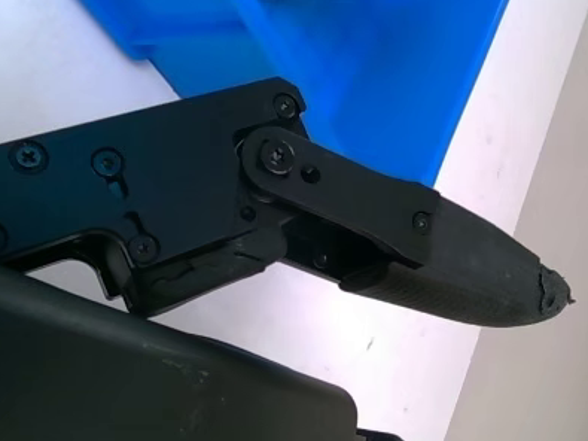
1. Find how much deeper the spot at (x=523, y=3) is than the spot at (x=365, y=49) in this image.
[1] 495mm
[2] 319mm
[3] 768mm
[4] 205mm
[4] 205mm
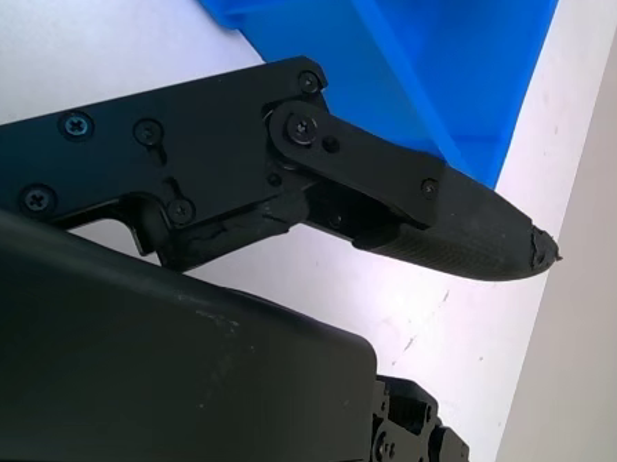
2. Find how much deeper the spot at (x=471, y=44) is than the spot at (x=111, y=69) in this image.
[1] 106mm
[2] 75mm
[1] 106mm
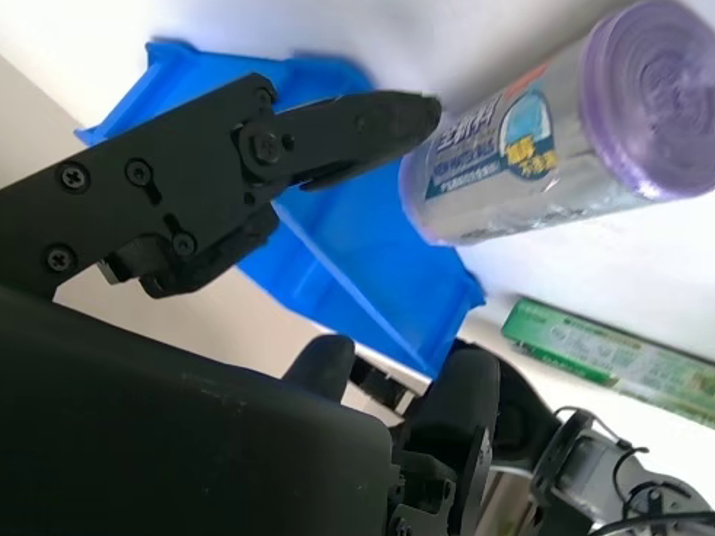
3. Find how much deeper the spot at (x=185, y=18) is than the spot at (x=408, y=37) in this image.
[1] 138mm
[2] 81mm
[2] 81mm
